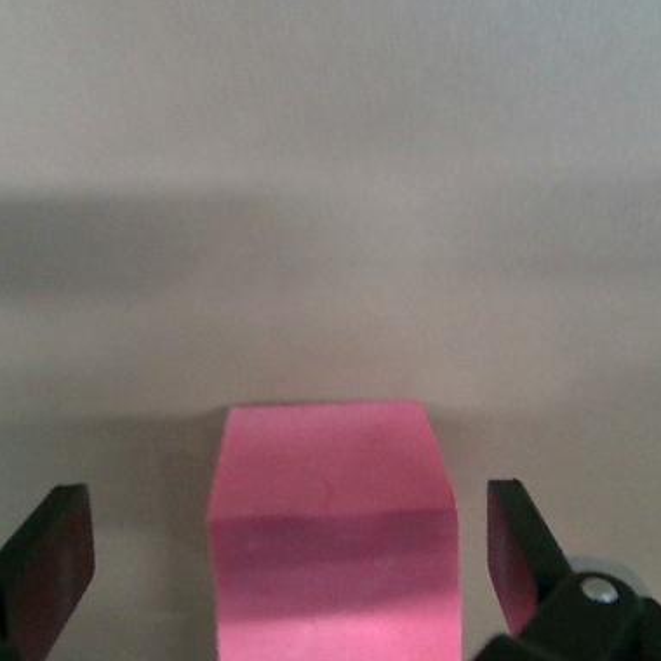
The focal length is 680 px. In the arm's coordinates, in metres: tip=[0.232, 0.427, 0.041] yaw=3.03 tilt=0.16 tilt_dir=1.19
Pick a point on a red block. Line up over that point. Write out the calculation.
Red block: pixel (329, 505)
Spot straight below the gripper: (291, 491)
Offset right in the image: about 0.010 m
Offset up in the image: about 0.005 m, ignoring height (the point only appears below the landing spot because of the viewpoint)
Image right, in the arm's axes = (cos(yaw), sin(yaw)) = (cos(3.03), sin(3.03)) = (-0.994, 0.111)
Image up, in the arm's axes = (-sin(yaw), cos(yaw)) = (-0.111, -0.994)
Move = offset right * image right + offset up * image up = 0.010 * (-0.994, 0.111) + 0.005 * (-0.111, -0.994) = (-0.010, -0.004) m
Goal = tip + move = (0.232, 0.427) + (-0.010, -0.004) = (0.222, 0.423) m
Length of the move = sqrt((-0.010)^2 + (-0.004)^2) = 0.011 m
Lined up to begin with (within 0.02 m)? 0.011 < 0.02, so yes
